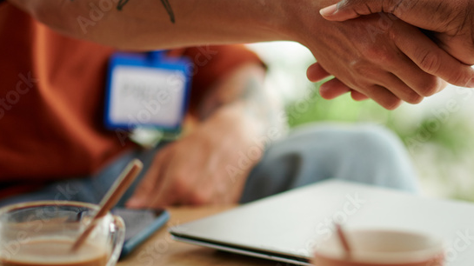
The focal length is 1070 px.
What is the distance between the camera and the silver laptop at (462, 225) in centimeters?

89.5

How far into the scene is the metal spoon in glass at (110, 199), counting from the camera in centimeters?

64.4

